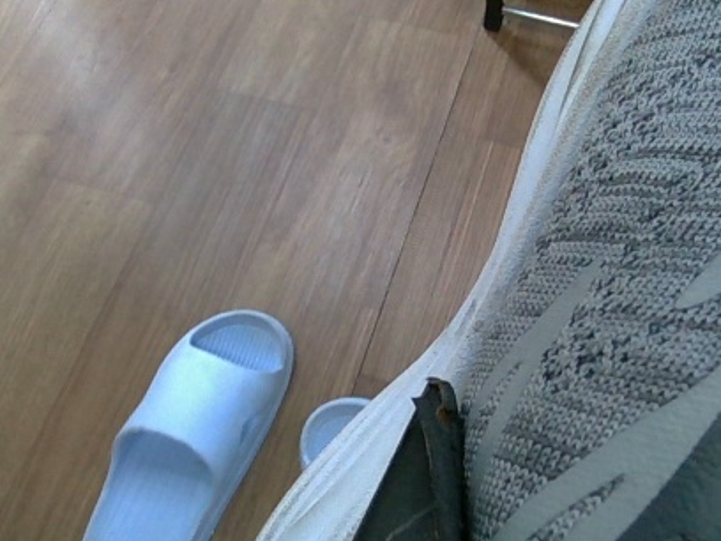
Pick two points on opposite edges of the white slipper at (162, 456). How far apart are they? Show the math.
True size ≈ 9.9 cm
Edges: (118, 433), (232, 494)
Size in the image = √((232 - 118)² + (494 - 433)²) = 129 px
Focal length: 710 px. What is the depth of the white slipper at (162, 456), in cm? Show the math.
Depth = focal length × true size / size in the image = 710 × 9.9 / 129 = 54.5 cm
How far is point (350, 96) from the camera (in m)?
0.69
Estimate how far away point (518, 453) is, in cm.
7.9
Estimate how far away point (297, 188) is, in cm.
64.7
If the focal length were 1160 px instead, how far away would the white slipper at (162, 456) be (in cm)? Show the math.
Depth = focal length × true size / size in the image = 1160 × 9.9 / 129 = 89.0 cm
